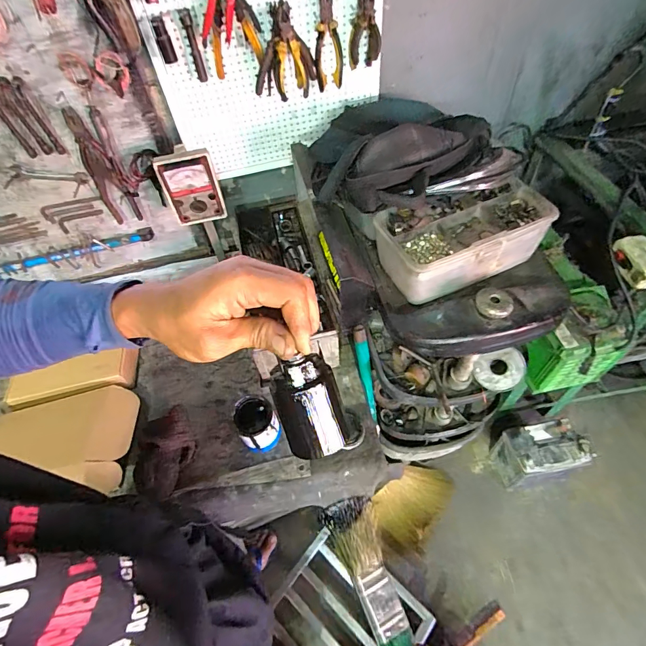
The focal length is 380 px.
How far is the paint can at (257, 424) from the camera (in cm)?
79.3
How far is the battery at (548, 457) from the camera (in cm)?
115.8
